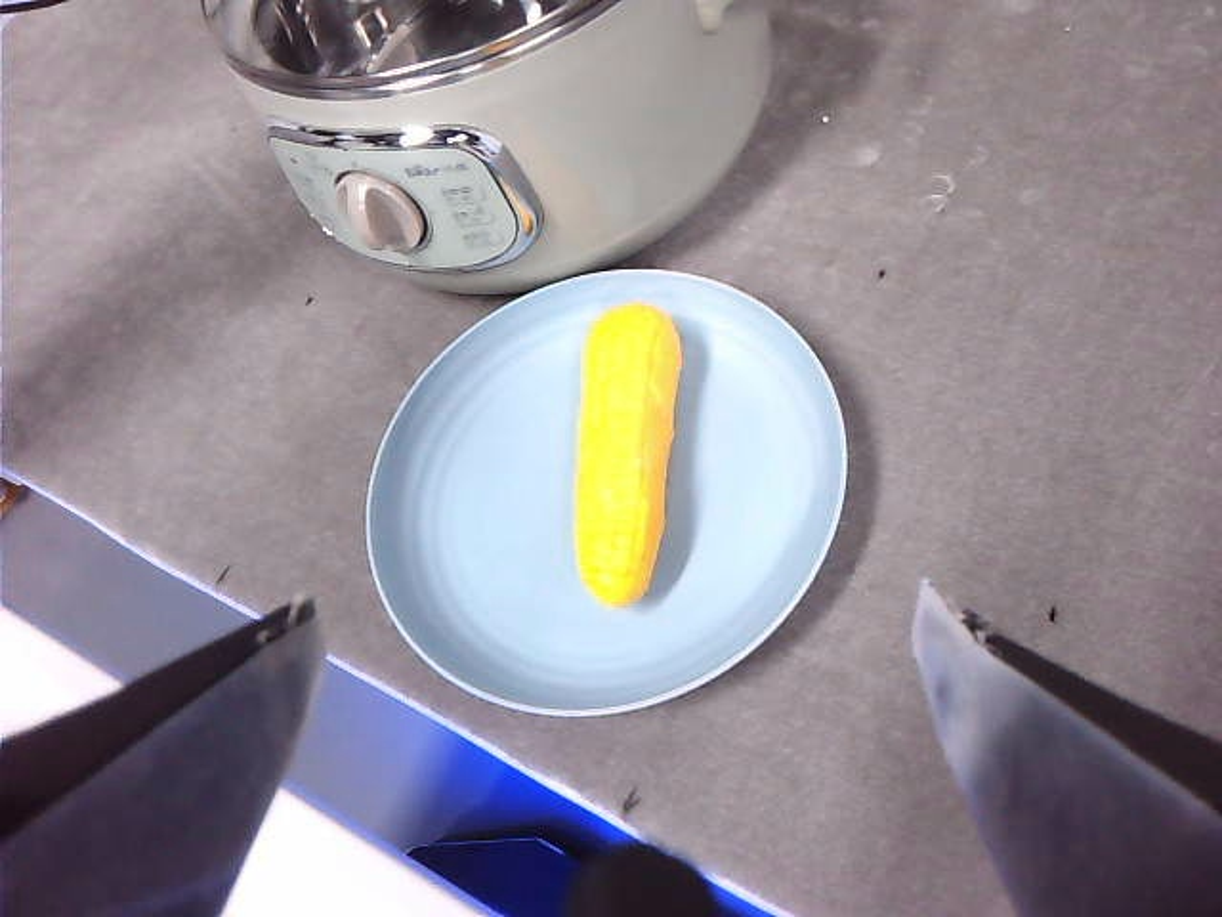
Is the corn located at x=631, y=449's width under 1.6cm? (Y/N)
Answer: N
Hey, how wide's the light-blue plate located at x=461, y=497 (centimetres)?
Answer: ~20.3cm
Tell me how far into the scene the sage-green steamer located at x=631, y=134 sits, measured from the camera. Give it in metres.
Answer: ~0.355m
